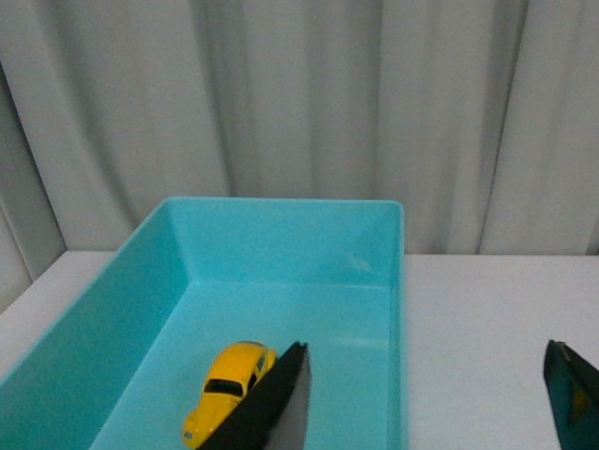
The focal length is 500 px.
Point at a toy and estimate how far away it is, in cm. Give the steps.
Location: (241, 363)
Edges: (182, 430), (260, 343)
Apparent span = √((260 − 182)² + (430 − 343)²) = 117 px
Actual span ≈ 8.7 cm
Depth = focal length × actual span ÷ apparent span = 500 × 8.7 ÷ 117 = 37.2 cm
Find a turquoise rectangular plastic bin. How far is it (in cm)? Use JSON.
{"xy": [77, 433], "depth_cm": 35.3}
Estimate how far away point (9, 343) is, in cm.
47.3
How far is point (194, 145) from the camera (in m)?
0.508
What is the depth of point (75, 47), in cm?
47.0
